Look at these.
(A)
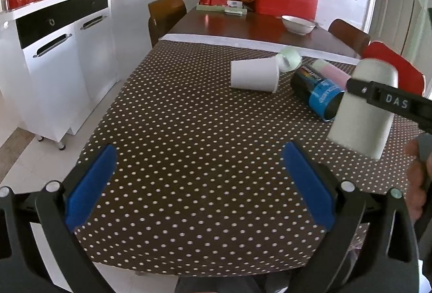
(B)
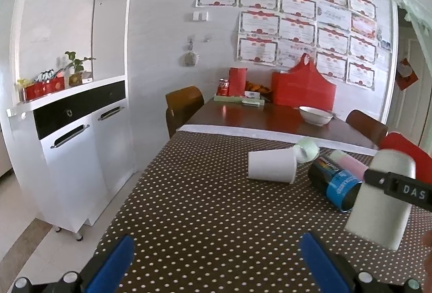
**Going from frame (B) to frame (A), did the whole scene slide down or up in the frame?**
up

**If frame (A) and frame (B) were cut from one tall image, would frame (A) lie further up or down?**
down

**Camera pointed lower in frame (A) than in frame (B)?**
yes

